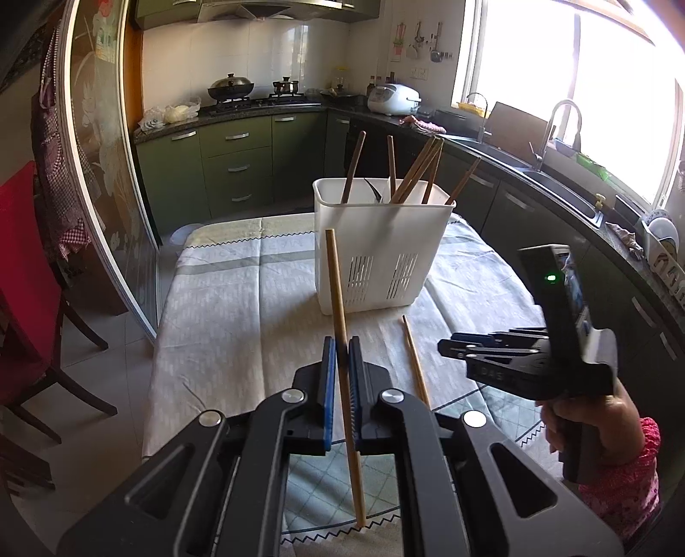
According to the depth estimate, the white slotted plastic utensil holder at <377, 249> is 0.268 m from the camera.
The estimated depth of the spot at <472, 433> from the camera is 0.060 m.
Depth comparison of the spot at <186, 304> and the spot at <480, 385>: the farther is the spot at <186, 304>.
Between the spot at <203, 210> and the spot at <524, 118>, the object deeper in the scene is the spot at <203, 210>.
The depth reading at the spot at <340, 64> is 1.766 m.
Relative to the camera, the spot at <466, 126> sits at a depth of 1.224 m.
